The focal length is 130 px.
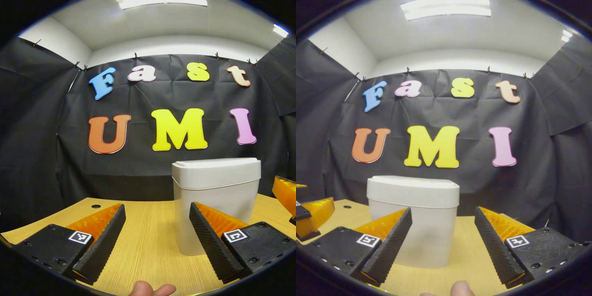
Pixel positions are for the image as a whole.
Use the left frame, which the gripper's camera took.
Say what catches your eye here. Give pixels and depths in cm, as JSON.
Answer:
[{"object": "wooden desktop", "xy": [148, 242], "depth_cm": 29.6}, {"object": "small square black-and-white marker", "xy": [80, 237], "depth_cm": 6.0}, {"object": "white garbage bin", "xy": [216, 197], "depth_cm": 19.4}]

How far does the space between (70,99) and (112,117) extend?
427 mm

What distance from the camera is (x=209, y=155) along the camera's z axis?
2.382 ft

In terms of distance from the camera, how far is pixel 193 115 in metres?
0.785

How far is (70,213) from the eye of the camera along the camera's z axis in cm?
45.0

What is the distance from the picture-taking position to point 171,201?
2.193 ft

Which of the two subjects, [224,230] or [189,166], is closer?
[224,230]

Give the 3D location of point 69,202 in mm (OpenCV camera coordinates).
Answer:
(-567, 426, 740)

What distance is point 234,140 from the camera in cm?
70.1

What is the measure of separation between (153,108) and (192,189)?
2.334 ft

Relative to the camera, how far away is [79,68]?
35.50 inches

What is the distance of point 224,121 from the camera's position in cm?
73.8

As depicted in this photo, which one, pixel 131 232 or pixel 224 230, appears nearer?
pixel 224 230

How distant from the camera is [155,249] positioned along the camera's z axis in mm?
260

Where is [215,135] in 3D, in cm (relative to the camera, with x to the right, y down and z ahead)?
(41.9, -8.9, 73.9)

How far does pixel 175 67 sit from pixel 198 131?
64.9 cm

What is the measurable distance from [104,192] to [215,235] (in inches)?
31.01
